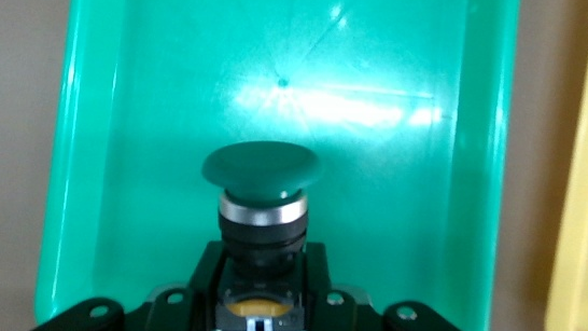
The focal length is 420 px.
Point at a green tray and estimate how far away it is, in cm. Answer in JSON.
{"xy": [322, 2], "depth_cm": 25.6}
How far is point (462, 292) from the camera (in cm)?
23.3
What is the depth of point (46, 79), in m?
0.263
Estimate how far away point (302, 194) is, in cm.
13.4
